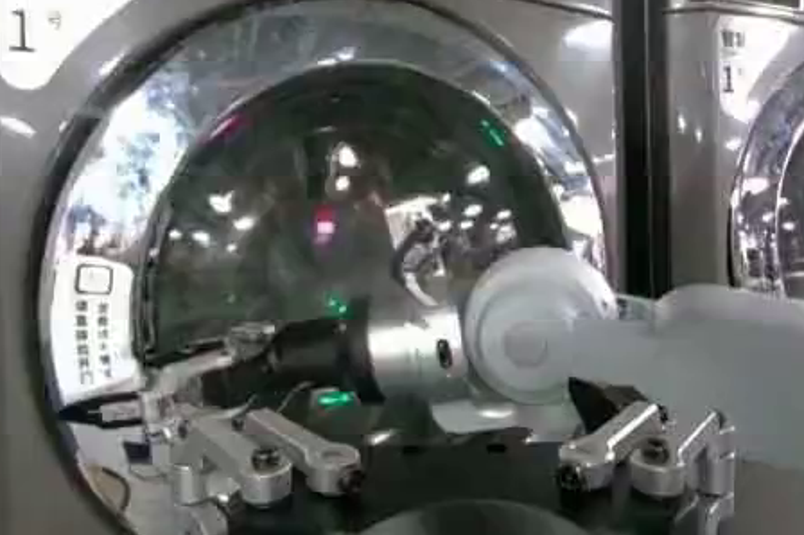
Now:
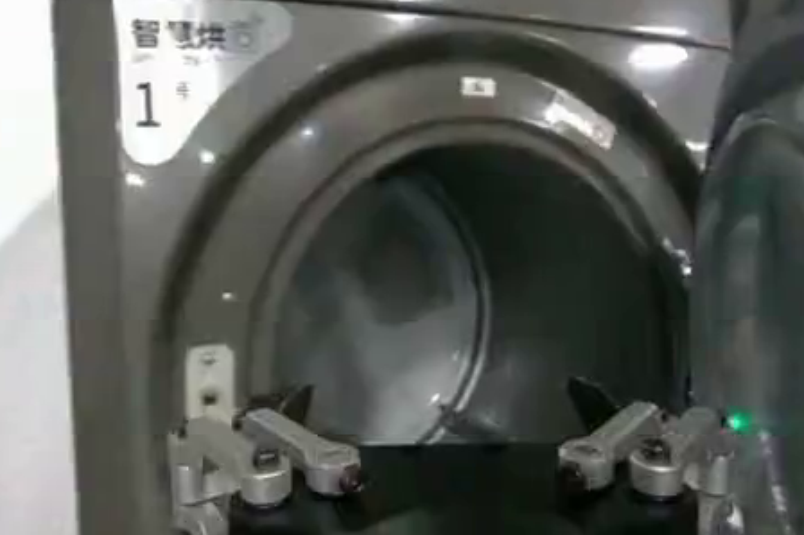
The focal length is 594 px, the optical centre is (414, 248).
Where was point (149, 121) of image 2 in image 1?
[23, 46]
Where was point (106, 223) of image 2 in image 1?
out of view
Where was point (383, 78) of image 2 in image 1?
[265, 22]
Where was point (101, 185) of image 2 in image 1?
out of view
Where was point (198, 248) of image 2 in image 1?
[73, 173]
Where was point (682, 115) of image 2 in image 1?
[564, 77]
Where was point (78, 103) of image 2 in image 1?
out of view
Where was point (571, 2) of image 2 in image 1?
out of view
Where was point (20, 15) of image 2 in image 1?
out of view
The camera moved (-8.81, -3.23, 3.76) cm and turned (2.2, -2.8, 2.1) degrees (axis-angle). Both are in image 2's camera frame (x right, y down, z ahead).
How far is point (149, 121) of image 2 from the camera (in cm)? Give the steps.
Match in image 1: (23, 46)
Lens distortion: small
Corrected for the turn = (23, 46) rotated by (-2.2, 2.8, -2.1) degrees = (61, 90)
Parallax in x = 61 - 149 = -88 px
Pixels from centre = 61 - 414 = -353 px
Depth = (focal length * move right - pixels from centre * move ahead) / parallax = (594 * (-8.81) - (-353) * 3.76) / (-88) = (-5233.14 - (-1327.28)) / (-88) = -3905.86 / (-88) = 44.4 cm
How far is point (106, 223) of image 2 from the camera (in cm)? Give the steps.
Match in image 1: out of view, so can't triangulate
Depth by eye ~ 43.5 cm
